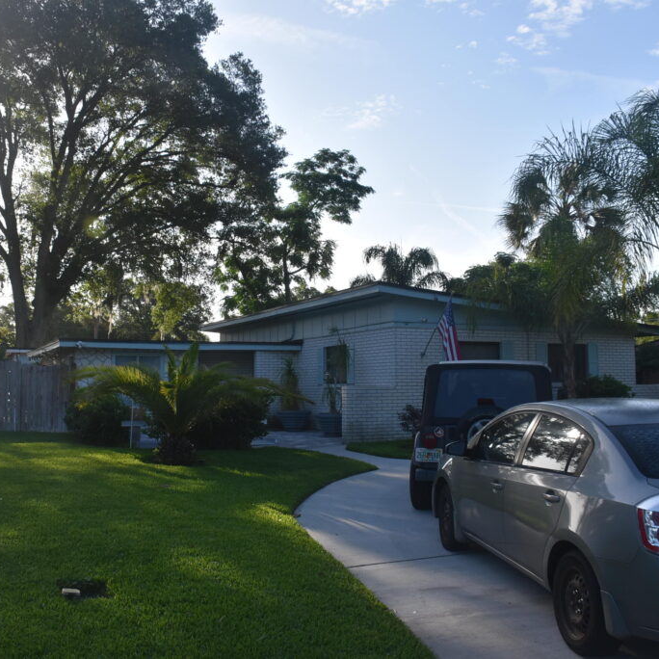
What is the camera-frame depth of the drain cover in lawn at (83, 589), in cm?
514.5
